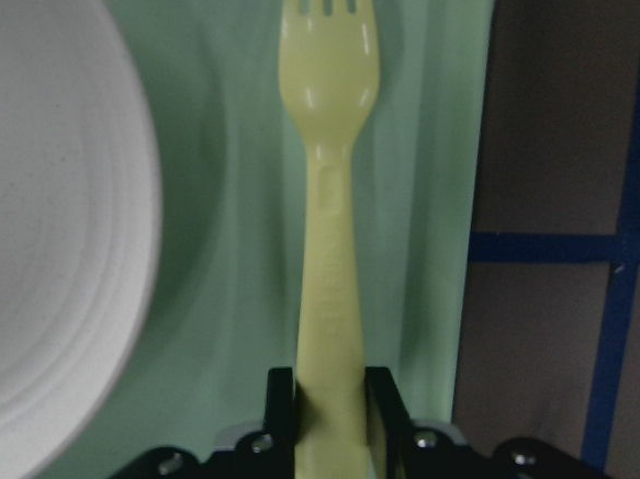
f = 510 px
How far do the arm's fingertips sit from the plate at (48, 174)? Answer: 11.1 cm.
